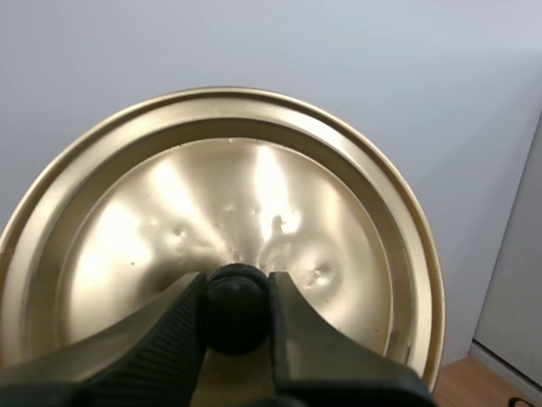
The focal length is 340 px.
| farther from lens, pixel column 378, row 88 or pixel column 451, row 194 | Pixel column 451, row 194 |
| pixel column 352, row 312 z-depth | 0.146 m |
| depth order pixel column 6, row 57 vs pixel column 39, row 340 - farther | Pixel column 6, row 57 |
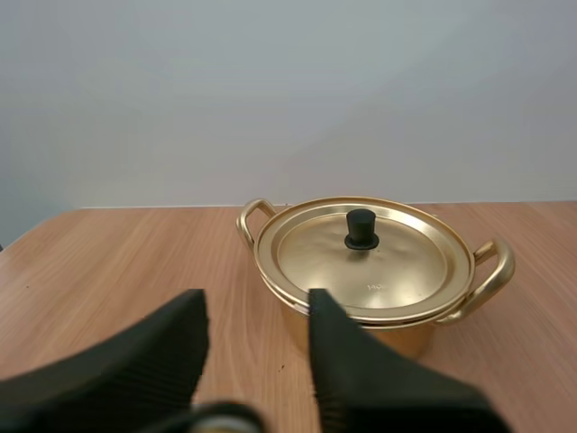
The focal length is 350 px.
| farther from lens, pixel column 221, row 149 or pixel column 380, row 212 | Pixel column 221, row 149 |
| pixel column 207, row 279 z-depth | 0.364 m |
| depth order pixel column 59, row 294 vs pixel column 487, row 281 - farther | Pixel column 59, row 294 |
